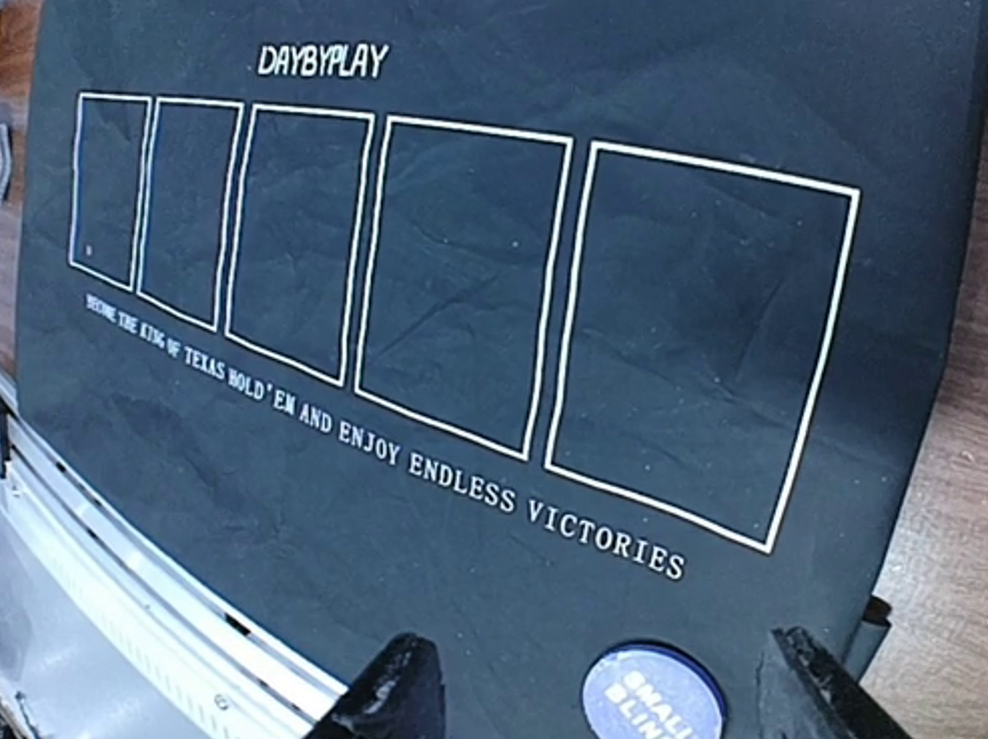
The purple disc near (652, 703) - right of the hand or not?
Yes.
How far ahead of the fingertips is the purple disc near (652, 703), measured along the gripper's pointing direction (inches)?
2.3
